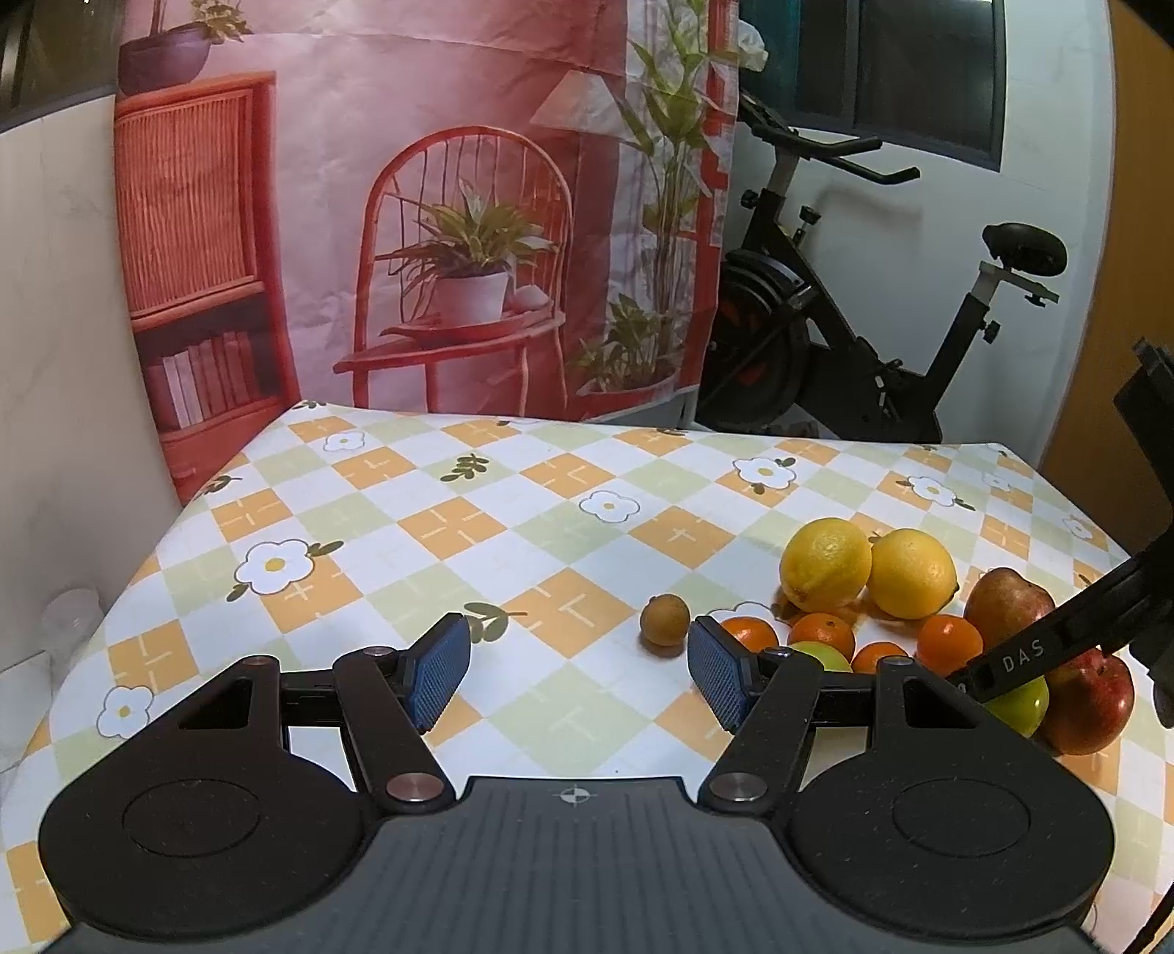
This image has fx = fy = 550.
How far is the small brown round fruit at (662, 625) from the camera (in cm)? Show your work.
True size: about 2.8 cm
Opposite edges: (658, 645), (671, 594)
Size in the image = sqrt((671 - 658)^2 + (645 - 594)^2) = 53 px
Distance = focal length * true size / size in the image = 550 * 2.8 / 53 = 29.1 cm
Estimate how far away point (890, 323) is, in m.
1.306
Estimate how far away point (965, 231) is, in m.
1.047
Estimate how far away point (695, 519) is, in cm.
39.8
